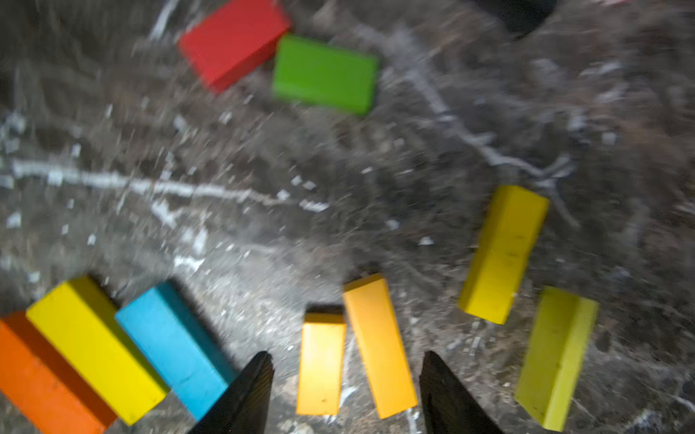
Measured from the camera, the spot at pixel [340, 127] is 16.7 centimetres away.
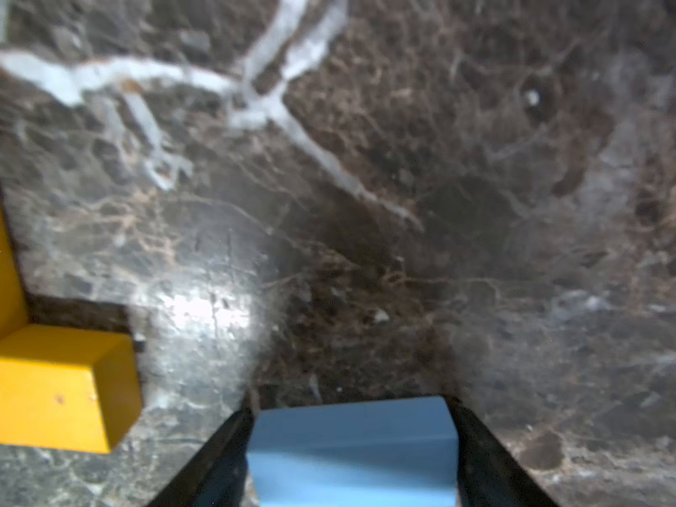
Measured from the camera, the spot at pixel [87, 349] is 7.8 centimetres away.
